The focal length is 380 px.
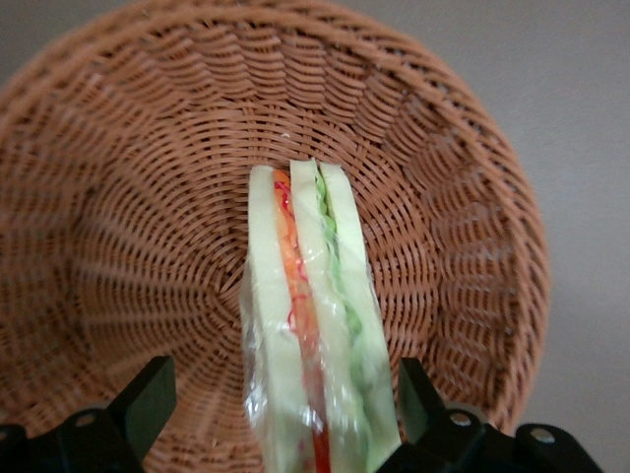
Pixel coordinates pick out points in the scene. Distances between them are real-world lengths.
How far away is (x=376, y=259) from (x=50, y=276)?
7.34 inches

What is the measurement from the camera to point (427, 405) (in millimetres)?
114

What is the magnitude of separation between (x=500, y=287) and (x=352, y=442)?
107mm

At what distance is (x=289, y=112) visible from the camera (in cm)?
20.5

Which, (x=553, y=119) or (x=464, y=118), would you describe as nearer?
(x=464, y=118)

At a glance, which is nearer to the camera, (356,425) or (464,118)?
(356,425)

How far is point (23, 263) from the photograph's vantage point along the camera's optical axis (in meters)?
0.204

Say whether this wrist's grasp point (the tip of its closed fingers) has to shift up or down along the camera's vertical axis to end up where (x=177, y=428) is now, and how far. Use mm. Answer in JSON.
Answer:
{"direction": "down", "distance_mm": 64}

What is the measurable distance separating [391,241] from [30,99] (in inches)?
7.39

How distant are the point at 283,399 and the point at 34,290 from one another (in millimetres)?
165

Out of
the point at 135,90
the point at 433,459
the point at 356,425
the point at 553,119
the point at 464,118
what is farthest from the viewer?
the point at 553,119

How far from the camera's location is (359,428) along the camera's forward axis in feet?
0.455

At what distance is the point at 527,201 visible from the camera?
17.3cm

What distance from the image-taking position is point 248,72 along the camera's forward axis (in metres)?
0.188

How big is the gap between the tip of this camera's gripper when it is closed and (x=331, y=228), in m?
0.061

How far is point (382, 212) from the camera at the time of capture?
21.4cm

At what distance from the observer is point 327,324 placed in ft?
0.482

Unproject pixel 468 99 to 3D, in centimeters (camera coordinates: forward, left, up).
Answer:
(16.5, -6.5, 6.2)

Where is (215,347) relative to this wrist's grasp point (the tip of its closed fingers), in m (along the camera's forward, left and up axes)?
(0.067, 0.050, -0.011)

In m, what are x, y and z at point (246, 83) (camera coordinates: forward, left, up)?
(0.194, 0.036, 0.081)

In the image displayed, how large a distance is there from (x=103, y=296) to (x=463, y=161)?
0.213 m

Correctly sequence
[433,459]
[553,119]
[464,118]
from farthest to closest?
1. [553,119]
2. [464,118]
3. [433,459]

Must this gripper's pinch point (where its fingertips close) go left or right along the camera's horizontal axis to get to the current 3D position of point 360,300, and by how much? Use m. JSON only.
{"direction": "right", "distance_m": 0.029}

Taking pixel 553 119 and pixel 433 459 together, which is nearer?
pixel 433 459

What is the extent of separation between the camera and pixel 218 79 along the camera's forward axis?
0.191 m

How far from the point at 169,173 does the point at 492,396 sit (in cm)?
20.8

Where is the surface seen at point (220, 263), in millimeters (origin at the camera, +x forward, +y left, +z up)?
(222, 56, -13)
